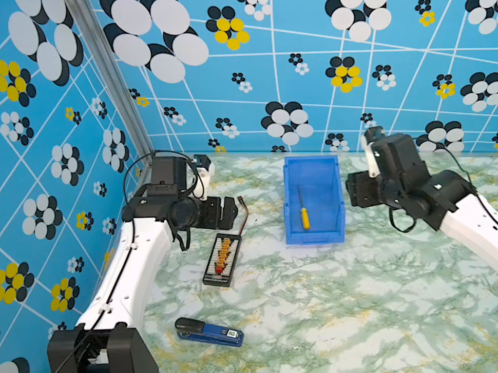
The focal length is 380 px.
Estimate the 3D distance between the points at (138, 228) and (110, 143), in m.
0.63
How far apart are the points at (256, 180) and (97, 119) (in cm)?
45.6
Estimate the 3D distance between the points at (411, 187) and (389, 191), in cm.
5.5
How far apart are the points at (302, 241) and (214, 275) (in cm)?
23.6
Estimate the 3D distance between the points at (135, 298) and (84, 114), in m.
0.66
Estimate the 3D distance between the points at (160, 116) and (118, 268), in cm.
77.3
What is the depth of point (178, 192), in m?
0.67
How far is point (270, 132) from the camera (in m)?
1.21
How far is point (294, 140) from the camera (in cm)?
123.3
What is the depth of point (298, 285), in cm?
94.0
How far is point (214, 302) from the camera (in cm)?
91.7
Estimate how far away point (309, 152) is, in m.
1.28
